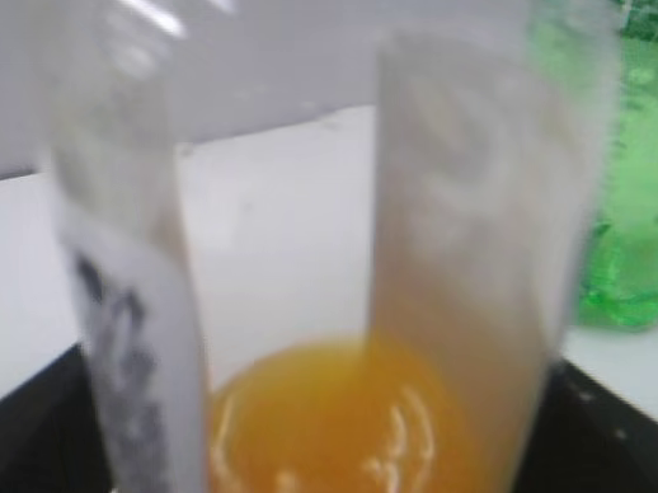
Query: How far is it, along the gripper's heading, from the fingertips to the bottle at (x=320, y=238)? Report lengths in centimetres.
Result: 12.7 centimeters
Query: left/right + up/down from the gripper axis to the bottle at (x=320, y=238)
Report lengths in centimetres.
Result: Right: 0.7 centimeters; down: 3.0 centimeters
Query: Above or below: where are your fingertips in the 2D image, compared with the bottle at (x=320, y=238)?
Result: Below
